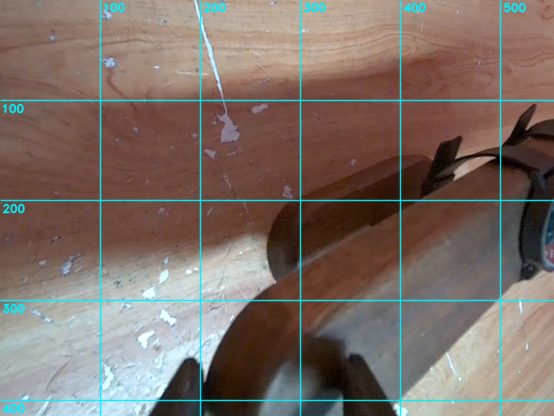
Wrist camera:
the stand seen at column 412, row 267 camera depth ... 11.5 centimeters
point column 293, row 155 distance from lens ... 20.9 centimeters
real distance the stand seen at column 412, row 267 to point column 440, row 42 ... 23.0 centimeters
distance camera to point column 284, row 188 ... 20.7 centimeters
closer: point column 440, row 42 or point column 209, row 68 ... point column 209, row 68
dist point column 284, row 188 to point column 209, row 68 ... 7.2 centimeters
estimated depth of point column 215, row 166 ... 18.4 centimeters
